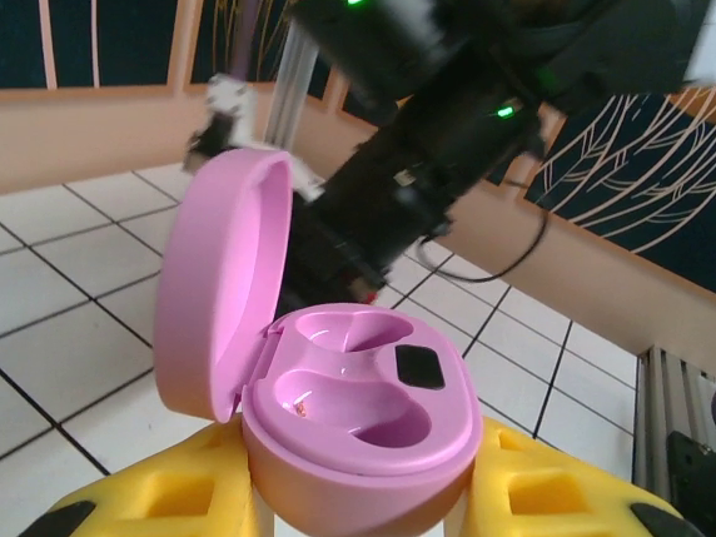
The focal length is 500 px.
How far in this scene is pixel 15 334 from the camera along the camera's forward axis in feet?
1.27

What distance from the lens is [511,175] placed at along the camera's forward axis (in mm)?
782

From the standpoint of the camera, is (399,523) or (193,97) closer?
(399,523)

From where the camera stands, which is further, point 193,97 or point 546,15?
point 193,97

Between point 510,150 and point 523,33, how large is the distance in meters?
0.05

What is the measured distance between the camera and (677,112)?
2.160 ft

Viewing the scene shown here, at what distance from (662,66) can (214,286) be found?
22.2 centimetres

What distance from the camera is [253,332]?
0.10 m

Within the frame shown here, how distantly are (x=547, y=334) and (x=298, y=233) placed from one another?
21.41 inches

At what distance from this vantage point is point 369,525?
0.224 feet

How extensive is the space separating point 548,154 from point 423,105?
580mm

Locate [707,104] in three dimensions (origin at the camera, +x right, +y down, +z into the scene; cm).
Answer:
(45.0, -21.1, 64.2)

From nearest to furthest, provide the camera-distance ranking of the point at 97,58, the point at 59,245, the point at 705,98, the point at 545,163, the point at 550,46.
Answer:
the point at 550,46
the point at 59,245
the point at 97,58
the point at 705,98
the point at 545,163

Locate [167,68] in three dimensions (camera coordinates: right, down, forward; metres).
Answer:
(-0.257, -0.269, 0.655)

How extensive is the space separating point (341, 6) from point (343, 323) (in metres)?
0.15

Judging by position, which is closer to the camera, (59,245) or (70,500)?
(70,500)

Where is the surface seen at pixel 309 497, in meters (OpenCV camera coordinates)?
(-0.007, 0.031, 0.067)

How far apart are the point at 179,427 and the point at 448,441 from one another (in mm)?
348

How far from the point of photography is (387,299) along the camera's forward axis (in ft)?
2.02

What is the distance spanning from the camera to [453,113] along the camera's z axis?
23.0cm

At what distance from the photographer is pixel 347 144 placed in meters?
0.90

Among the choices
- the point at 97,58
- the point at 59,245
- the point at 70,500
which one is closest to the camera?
the point at 70,500

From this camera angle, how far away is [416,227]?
245mm
